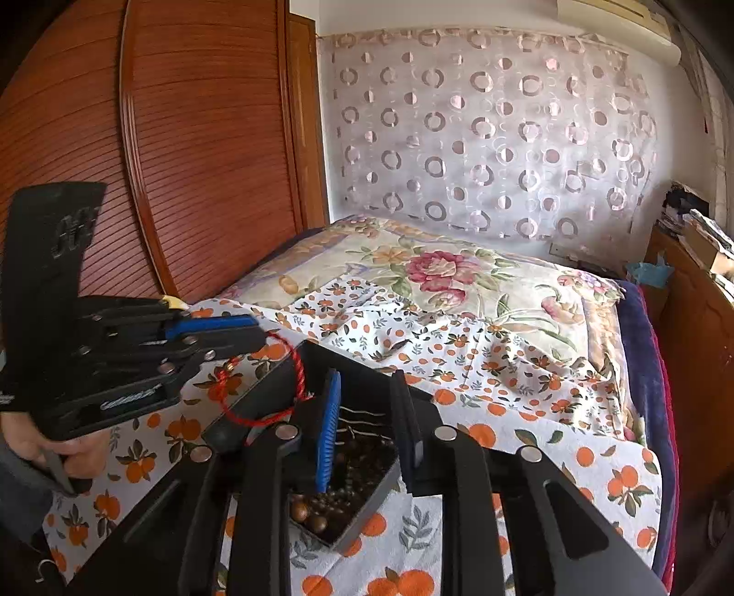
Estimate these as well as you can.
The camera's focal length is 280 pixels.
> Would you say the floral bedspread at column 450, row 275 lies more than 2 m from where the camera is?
No.
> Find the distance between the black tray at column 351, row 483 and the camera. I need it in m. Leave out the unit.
0.173
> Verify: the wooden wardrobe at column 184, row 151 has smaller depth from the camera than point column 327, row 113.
Yes.
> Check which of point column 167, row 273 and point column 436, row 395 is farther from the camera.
point column 167, row 273
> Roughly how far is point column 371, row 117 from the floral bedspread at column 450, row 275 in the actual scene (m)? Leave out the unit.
1.472
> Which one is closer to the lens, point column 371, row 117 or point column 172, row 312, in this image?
point column 172, row 312
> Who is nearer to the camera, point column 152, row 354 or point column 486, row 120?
point column 152, row 354
